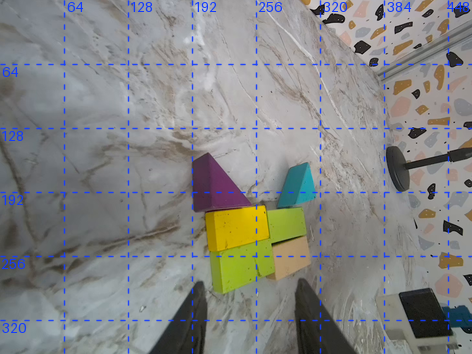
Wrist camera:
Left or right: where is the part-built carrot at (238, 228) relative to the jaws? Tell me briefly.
For alignment with the part-built carrot at (238, 228), the direction of travel is left.
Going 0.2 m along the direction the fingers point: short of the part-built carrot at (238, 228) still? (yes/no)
no
